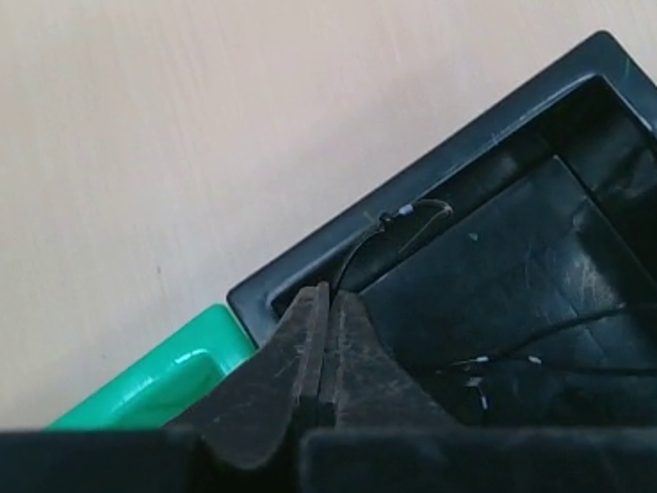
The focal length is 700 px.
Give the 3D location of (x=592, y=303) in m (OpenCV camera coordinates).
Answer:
(0.091, 0.020, 0.235)

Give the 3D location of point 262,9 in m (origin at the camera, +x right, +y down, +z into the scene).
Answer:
(-0.026, -0.093, 0.273)

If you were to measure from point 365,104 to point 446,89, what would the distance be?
0.03 m

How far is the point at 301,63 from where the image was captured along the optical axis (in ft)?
0.88

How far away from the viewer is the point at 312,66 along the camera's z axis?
267 millimetres

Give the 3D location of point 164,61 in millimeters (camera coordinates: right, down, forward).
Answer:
(-65, -74, 279)

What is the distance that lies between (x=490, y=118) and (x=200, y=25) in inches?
5.85

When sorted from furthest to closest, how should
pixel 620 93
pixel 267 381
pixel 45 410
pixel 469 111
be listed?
pixel 45 410 > pixel 469 111 > pixel 620 93 > pixel 267 381

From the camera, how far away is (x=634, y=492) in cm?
3.2

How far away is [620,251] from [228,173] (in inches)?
5.74

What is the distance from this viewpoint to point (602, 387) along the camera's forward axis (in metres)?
0.23

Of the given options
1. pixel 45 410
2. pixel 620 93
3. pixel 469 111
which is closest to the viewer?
pixel 620 93

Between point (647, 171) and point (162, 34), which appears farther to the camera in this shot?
point (162, 34)

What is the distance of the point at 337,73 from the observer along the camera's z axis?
0.26m

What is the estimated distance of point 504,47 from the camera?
0.25 m

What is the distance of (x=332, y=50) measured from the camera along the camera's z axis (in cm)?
26.6

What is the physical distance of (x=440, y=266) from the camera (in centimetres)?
24.5

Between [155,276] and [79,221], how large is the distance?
0.130ft

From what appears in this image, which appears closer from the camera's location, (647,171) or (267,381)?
(267,381)

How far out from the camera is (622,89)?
168mm

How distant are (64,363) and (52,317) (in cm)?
1.9

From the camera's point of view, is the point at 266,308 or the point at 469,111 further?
the point at 469,111

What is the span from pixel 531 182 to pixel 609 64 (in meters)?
0.08
